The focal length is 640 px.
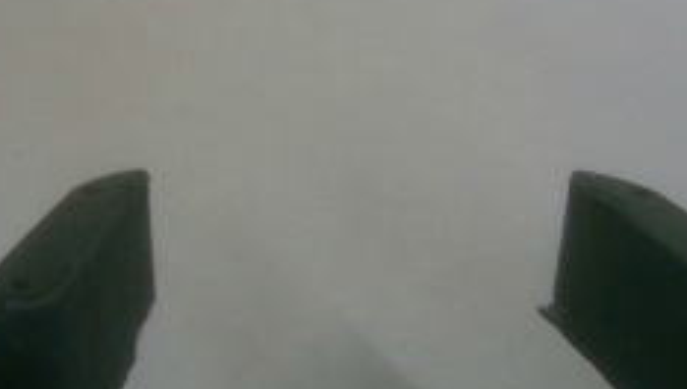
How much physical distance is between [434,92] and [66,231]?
138mm

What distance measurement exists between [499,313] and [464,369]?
1.7 cm

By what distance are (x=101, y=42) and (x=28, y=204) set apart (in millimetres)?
62

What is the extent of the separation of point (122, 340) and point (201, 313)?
0.060m

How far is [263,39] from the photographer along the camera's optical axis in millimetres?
200

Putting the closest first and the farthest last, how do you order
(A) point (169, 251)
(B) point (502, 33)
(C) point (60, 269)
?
(C) point (60, 269), (A) point (169, 251), (B) point (502, 33)

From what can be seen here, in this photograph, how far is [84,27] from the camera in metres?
0.195

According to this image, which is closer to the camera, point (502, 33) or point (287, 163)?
point (287, 163)

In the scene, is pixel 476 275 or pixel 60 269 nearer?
pixel 60 269

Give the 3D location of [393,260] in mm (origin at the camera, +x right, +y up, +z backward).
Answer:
(12, -16, -157)

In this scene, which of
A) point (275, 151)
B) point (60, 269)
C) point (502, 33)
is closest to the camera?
point (60, 269)

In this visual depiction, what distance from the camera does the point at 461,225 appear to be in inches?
6.54

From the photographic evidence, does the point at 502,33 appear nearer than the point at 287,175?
No

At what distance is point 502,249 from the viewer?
0.163 metres

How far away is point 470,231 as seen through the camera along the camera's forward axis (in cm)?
16.5

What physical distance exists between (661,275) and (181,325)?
0.321 feet

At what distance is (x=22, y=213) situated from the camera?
153 mm

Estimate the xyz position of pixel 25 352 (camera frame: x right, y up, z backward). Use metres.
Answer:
(-0.032, -0.016, -0.064)

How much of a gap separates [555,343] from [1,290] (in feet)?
0.397

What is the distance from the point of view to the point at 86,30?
0.637 feet

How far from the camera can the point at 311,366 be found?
139 millimetres

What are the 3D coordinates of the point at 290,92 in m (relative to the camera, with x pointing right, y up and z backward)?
(-0.016, 0.030, -0.188)

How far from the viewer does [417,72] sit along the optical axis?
19.9 centimetres
